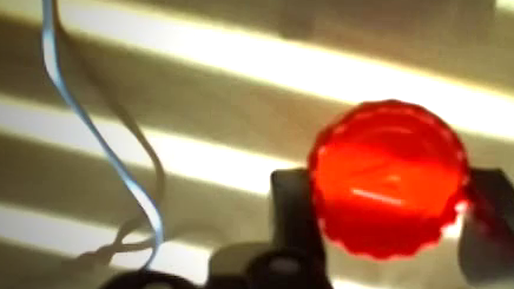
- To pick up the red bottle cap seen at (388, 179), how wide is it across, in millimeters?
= 29
